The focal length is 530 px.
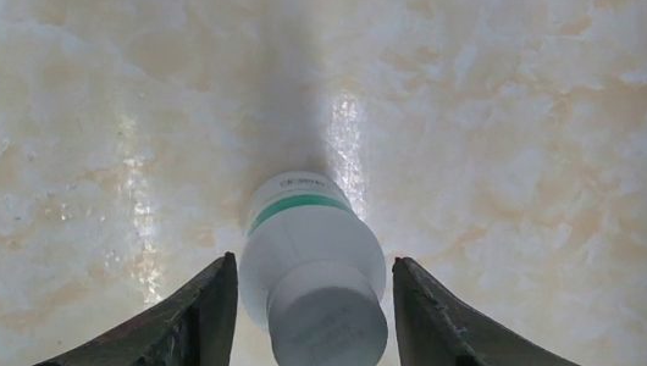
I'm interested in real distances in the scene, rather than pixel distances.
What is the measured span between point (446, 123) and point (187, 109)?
0.106 m

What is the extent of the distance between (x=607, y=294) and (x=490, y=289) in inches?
2.35

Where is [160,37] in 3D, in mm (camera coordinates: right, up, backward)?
(-62, 55, -202)

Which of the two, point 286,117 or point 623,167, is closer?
point 286,117

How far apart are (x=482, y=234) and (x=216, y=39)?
14.0cm

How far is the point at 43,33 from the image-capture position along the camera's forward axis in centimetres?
19.7

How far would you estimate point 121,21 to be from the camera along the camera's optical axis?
19.9cm

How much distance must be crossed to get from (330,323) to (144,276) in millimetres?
124

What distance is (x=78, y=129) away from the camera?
205 millimetres

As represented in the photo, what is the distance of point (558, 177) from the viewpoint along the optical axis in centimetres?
23.3

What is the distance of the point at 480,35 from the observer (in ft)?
0.708

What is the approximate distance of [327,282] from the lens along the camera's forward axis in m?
0.123

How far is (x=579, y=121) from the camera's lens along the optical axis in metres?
0.228

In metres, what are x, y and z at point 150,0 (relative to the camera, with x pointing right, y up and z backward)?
(-0.065, 0.068, -0.199)

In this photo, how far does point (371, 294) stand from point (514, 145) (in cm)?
13.2

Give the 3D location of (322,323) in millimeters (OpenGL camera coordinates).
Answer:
(0, -33, -123)

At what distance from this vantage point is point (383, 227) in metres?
0.228

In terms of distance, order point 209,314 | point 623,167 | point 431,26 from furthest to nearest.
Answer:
point 623,167 > point 431,26 > point 209,314

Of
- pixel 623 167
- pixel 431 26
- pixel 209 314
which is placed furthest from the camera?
pixel 623 167

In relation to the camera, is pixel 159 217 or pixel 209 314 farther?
pixel 159 217

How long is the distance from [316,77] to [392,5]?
1.62 inches

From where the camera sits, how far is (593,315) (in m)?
0.249

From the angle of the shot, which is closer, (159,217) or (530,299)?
(159,217)
